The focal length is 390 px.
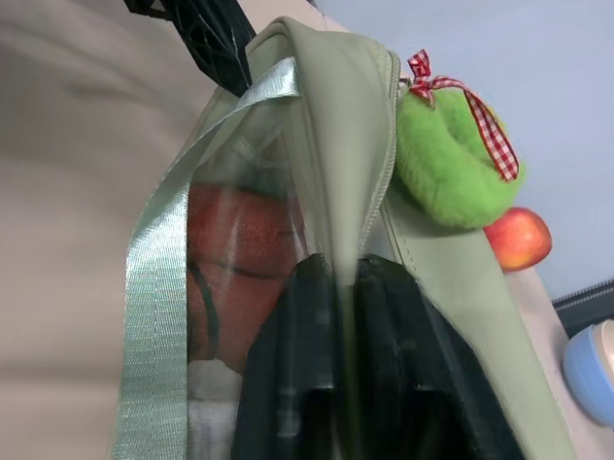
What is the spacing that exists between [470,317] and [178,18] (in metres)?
0.182

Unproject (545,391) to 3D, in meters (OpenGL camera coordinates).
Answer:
(0.080, -0.054, -0.128)

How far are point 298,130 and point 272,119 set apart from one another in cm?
1.7

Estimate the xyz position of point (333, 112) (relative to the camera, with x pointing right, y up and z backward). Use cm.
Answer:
(0.7, 3.3, -10.7)

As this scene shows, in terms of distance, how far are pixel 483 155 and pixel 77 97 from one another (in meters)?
0.247

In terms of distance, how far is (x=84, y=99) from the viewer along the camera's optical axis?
24.9 cm

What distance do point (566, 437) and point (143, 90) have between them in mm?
316

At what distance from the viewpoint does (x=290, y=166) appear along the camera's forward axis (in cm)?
11.8

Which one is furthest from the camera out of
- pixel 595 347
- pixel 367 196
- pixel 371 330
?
pixel 595 347

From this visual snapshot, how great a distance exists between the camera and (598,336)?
1.451 feet

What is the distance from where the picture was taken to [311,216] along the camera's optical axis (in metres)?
0.102

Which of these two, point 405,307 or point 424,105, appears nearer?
point 405,307

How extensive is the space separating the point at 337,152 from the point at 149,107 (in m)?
0.232

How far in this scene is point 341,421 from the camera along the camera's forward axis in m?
0.065

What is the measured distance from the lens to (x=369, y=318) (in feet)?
0.228

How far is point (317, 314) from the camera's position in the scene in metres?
0.069

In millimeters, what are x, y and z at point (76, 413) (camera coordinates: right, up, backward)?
(-98, -78, -159)

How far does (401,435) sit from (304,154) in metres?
0.075

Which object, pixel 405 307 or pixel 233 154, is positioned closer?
pixel 405 307

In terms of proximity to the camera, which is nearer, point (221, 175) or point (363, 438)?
point (363, 438)

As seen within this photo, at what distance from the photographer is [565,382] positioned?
1.570 feet

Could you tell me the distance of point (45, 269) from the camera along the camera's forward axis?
0.599 ft

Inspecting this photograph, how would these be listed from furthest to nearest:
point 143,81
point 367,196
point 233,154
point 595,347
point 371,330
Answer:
point 595,347 > point 143,81 > point 233,154 > point 367,196 > point 371,330
